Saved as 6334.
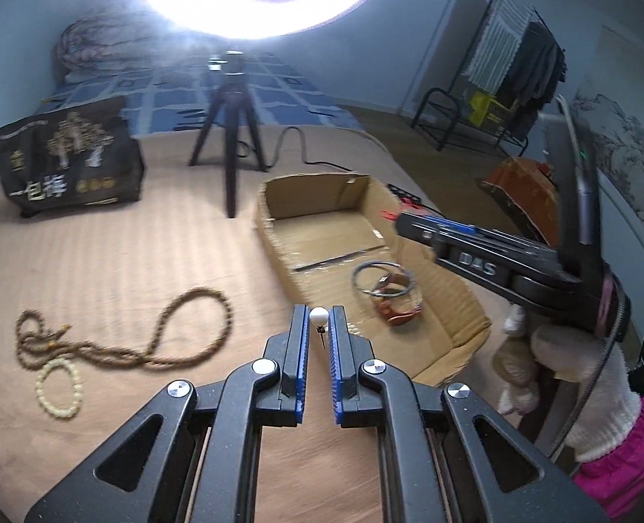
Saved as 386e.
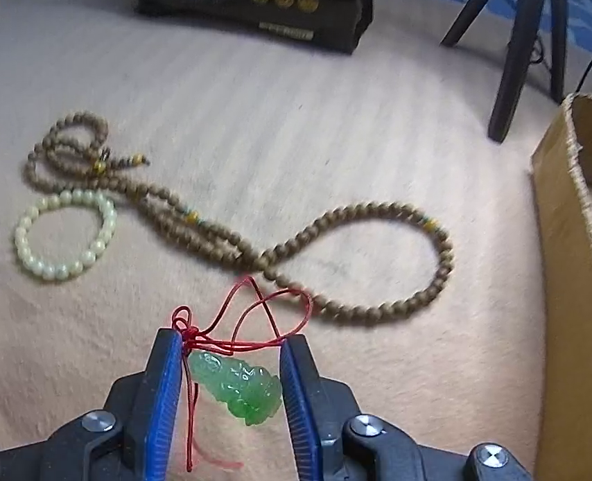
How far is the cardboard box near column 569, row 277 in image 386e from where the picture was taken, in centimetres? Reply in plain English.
17.0cm, roughly.
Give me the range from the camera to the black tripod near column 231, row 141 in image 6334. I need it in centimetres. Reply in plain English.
Roughly 29.1cm from the viewpoint.
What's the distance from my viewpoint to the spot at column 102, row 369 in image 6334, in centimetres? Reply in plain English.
Around 17.2cm.
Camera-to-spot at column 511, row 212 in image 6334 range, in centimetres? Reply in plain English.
Maybe 134.9cm.
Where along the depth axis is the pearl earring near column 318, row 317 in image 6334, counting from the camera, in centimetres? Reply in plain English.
It's 11.8cm away.
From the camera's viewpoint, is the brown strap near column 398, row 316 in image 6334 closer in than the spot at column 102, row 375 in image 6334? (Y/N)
N
